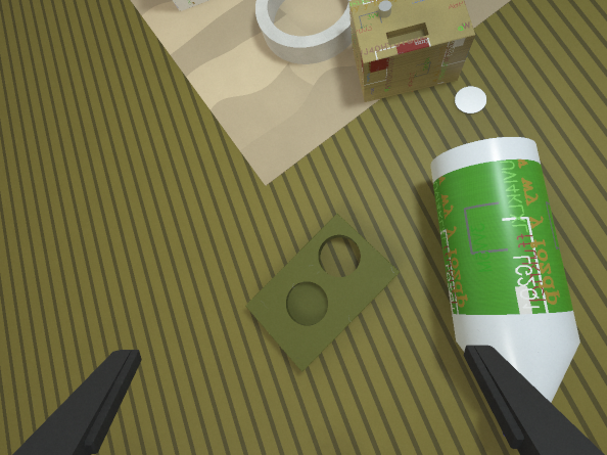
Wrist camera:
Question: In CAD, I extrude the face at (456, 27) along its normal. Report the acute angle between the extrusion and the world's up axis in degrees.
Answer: 0 deg

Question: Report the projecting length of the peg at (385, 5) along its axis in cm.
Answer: 0.7 centimeters

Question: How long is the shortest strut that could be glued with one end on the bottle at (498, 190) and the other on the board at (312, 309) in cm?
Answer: 3.2 centimeters

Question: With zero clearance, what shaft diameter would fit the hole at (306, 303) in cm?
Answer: 3.3 centimeters

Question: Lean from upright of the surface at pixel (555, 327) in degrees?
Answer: 69 deg

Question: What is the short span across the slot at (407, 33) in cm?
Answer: 1.1 centimeters

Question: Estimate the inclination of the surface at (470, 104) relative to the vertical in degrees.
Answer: 90 deg

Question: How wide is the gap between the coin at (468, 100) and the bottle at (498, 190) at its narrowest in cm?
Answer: 5.0 centimeters

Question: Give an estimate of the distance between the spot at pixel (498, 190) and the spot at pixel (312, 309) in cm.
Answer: 15.6 centimeters

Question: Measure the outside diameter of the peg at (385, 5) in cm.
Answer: 0.9 centimeters

